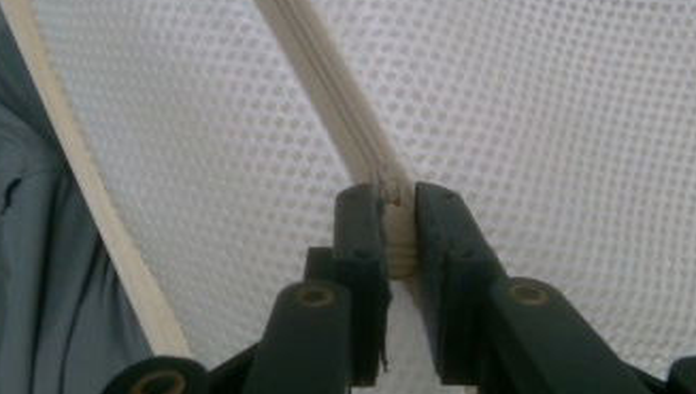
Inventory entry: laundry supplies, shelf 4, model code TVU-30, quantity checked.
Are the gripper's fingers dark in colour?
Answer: Yes, they are.
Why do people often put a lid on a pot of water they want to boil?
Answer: A lid keeps the heat in, so the water boils faster.
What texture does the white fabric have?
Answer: It is a mesh covered in many small, evenly spaced holes.
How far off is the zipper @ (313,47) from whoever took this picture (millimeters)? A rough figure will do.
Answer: 129
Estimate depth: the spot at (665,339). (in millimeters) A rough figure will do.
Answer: 128
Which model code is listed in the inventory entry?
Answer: The listed model code is TVU-30.
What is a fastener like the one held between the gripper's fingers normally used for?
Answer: It is normally used to open and close a fabric item, such as a bag.
